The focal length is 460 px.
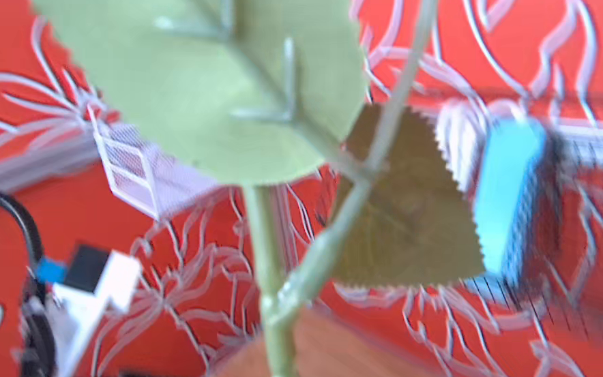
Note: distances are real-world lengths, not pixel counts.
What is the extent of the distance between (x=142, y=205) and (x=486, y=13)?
0.464 meters

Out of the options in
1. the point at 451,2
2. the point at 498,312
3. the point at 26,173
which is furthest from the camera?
the point at 498,312

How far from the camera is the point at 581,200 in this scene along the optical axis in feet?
1.660

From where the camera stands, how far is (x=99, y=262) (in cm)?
30.7

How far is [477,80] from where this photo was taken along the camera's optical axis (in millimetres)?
528

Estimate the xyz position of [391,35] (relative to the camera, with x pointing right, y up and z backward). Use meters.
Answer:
(0.116, 0.188, -0.587)

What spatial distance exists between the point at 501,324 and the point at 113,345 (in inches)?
22.73

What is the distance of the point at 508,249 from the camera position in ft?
1.430

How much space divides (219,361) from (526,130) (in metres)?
0.683

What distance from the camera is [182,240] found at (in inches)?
30.63

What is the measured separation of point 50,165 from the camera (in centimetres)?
59.0

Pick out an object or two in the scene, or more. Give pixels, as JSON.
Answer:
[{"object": "green stem", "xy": [279, 330]}]

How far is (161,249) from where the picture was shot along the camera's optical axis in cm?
75.2

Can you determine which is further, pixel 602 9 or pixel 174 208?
pixel 174 208

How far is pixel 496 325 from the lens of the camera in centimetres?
65.6

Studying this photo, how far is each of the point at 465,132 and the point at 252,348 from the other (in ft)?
1.823

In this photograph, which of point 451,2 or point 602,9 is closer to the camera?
point 602,9

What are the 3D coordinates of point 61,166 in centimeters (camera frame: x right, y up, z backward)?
(-32.0, 2.8, -59.9)
